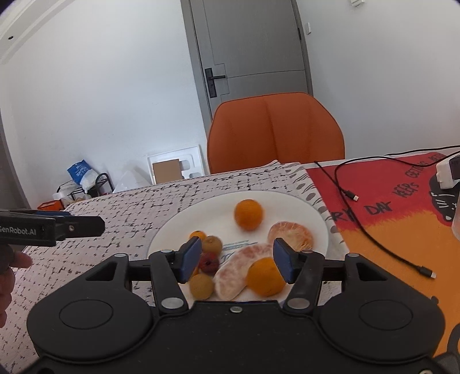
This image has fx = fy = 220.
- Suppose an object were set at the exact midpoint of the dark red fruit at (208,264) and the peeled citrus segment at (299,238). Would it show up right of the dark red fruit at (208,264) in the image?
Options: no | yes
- yes
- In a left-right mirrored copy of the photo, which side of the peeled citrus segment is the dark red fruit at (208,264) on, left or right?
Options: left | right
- right
